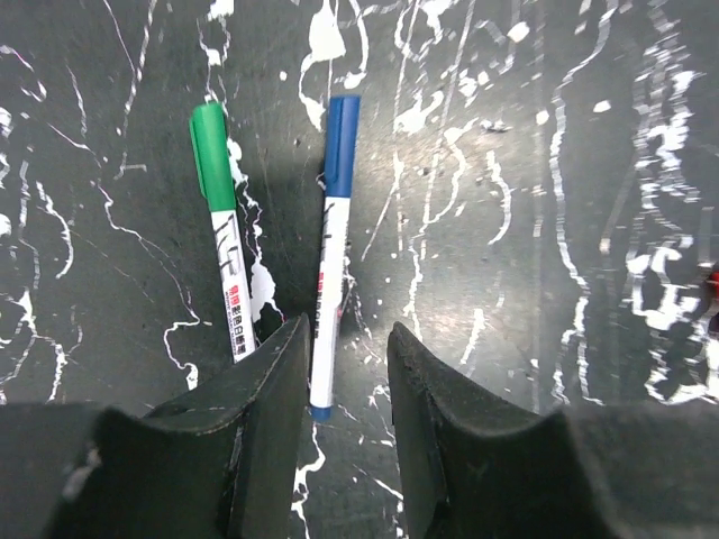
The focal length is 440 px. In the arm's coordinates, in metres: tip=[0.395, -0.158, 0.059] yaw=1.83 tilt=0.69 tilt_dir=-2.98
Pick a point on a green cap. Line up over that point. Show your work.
Green cap: pixel (208, 134)
Spot straight below the gripper: (340, 298)
Offset right in the image ≈ -0.051 m
Offset up in the image ≈ 0.067 m
Image right, in the arm's axes = (cos(yaw), sin(yaw)) = (cos(1.83), sin(1.83)) = (-0.256, 0.967)
Image up, in the arm's axes = (-sin(yaw), cos(yaw)) = (-0.967, -0.256)
Move = offset right × image right + offset up × image up = -0.051 × (-0.256, 0.967) + 0.067 × (-0.967, -0.256) = (-0.052, -0.066) m
New position = tip + move = (0.395, -0.158) + (-0.052, -0.066) = (0.343, -0.224) m
Length of the move = √((-0.052)² + (-0.066)²) = 0.084 m
Lined up before moving (within 0.02 m)? 0.084 ≥ 0.02, so no
